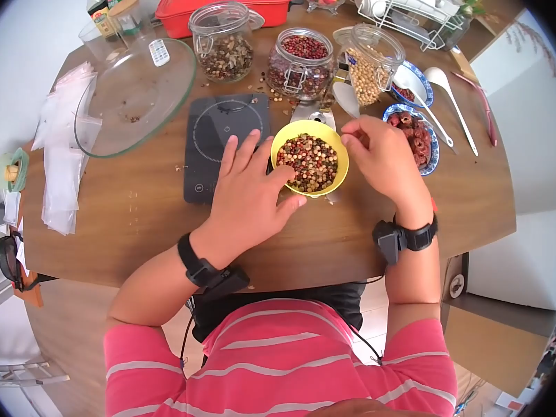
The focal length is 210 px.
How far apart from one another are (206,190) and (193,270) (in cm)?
13.5

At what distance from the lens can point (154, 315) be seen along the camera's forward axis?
23.3cm

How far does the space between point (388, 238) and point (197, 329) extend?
0.485 metres

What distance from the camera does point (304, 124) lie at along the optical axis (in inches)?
13.22

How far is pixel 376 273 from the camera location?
15.53 inches

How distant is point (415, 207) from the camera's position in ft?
0.750

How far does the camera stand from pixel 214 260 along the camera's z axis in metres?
0.240

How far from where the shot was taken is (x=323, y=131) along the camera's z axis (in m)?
0.340

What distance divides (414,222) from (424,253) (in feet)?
0.201

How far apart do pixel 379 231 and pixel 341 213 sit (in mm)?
100

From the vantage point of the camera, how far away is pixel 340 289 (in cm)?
42.8

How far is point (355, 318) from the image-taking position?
448 mm

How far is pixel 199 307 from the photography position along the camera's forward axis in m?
0.466

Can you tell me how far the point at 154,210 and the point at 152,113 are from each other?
0.640 feet

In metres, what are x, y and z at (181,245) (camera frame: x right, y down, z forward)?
(-0.120, 0.047, 0.246)

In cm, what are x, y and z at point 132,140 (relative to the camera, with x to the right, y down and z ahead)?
(-26.6, -12.7, 31.2)

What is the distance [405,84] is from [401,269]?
14.96 inches

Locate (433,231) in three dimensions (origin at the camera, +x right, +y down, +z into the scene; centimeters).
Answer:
(21.2, 3.0, 23.3)
